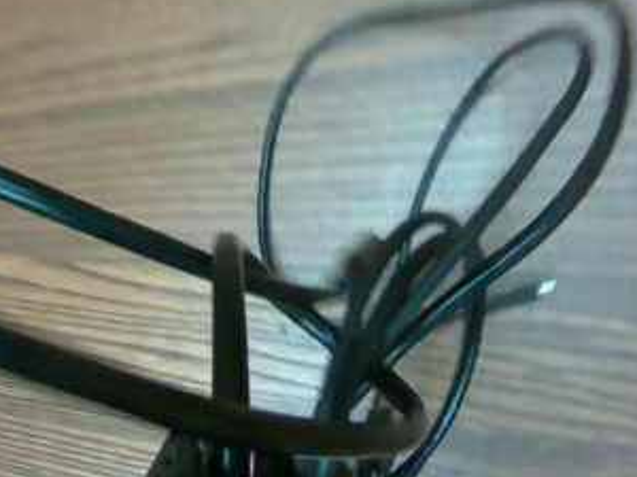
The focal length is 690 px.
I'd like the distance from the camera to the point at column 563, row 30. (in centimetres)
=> 31.0 centimetres
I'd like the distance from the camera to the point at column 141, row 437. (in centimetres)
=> 33.5 centimetres
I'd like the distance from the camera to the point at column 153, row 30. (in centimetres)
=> 34.2 centimetres
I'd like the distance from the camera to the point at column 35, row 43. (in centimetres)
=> 35.4 centimetres
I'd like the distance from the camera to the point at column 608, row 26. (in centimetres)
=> 30.7 centimetres
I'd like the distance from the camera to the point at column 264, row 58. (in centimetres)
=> 33.2 centimetres
